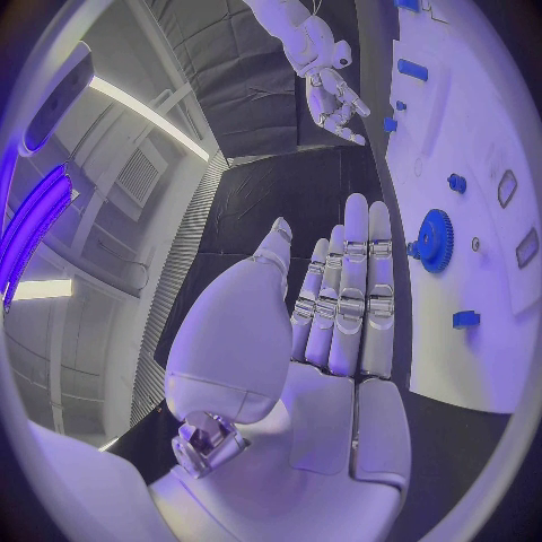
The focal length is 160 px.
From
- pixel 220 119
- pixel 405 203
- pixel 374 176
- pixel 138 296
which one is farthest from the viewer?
pixel 138 296

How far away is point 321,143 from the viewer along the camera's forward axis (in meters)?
0.89

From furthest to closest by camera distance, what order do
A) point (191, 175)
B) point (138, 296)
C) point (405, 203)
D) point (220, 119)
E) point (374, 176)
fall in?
point (191, 175), point (138, 296), point (220, 119), point (374, 176), point (405, 203)

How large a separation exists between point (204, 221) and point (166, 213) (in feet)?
2.73

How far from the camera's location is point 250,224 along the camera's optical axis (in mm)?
1030

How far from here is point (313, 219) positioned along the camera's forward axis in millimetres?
814

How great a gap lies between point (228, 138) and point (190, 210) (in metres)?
0.96

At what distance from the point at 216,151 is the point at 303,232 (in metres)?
1.87

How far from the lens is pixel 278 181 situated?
101.1 cm

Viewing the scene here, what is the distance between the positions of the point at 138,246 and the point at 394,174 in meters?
2.49

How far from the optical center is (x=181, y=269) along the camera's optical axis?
4.497ft

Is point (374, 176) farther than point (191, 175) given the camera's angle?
No

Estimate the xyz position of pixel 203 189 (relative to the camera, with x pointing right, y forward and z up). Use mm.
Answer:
(-872, 1694, 833)

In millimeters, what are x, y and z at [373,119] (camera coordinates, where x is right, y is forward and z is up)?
(272, 287, 337)

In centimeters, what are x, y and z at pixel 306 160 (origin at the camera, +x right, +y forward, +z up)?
(22.7, 94.5, 62.0)

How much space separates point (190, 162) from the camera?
6.461 ft

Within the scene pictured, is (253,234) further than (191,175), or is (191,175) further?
(191,175)

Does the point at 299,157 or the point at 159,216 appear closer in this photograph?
the point at 299,157

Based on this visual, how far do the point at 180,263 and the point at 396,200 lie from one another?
1685 millimetres

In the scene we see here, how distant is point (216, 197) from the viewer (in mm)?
1330

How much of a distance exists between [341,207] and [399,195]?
0.59 m

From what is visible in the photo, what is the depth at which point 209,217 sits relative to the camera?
1.29m

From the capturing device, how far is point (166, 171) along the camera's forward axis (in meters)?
1.92
